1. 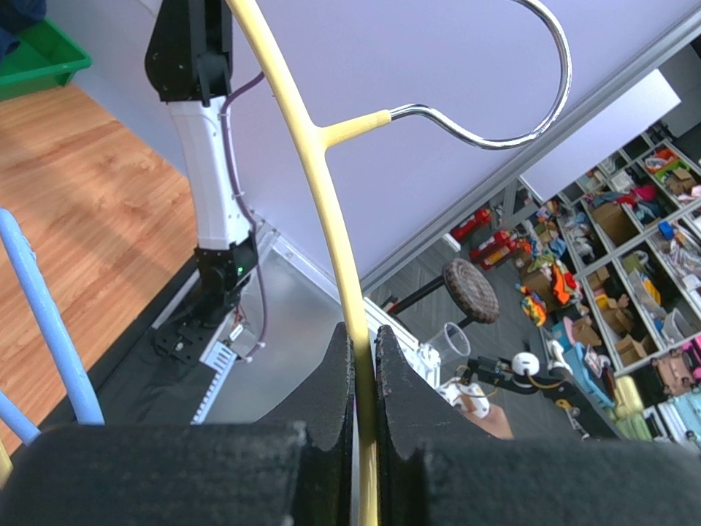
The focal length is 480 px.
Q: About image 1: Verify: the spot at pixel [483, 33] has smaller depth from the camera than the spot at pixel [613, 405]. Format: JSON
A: {"value": true}
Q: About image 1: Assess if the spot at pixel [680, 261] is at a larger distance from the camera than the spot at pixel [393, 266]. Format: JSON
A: {"value": true}
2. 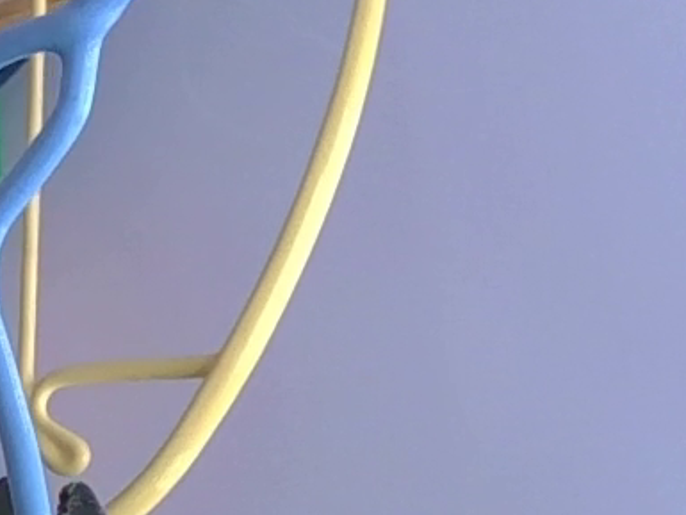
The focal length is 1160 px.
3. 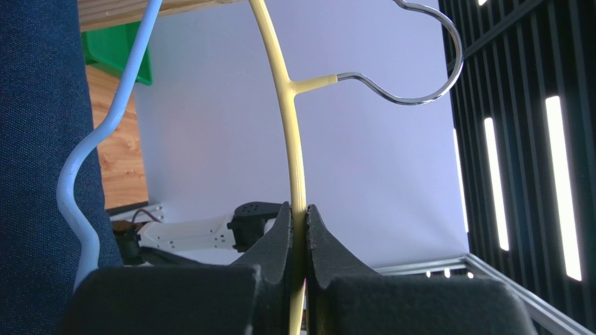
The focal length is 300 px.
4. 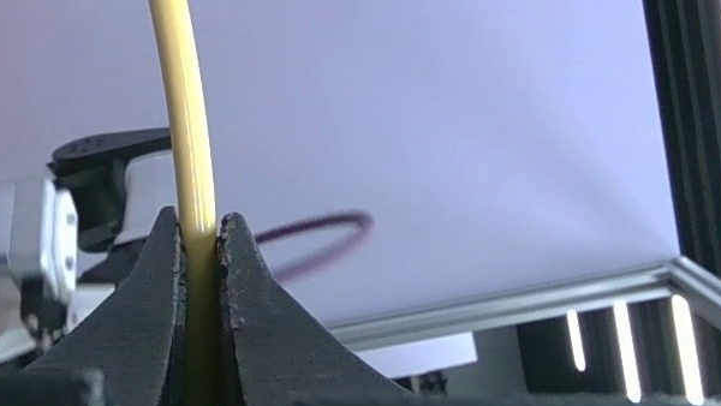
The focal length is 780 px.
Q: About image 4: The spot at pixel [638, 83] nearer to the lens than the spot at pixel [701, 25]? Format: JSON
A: {"value": true}
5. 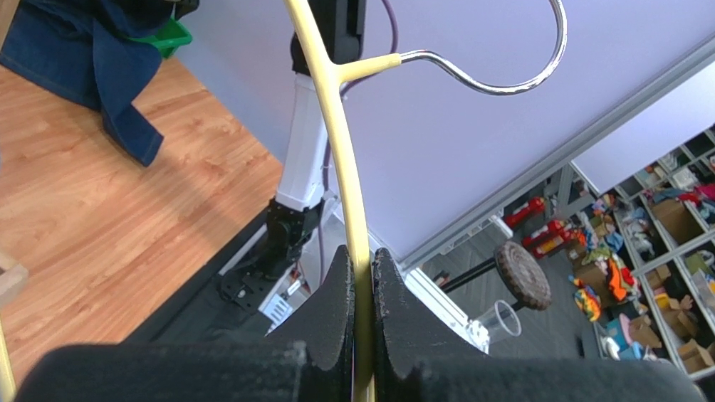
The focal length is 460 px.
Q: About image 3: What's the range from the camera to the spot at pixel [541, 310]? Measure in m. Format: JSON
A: {"value_m": 0.58}
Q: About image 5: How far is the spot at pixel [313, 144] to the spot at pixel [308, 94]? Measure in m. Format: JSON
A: {"value_m": 0.07}
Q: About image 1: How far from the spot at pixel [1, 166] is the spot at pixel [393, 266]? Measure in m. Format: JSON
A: {"value_m": 0.68}
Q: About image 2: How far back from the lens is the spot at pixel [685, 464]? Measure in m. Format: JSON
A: {"value_m": 0.90}
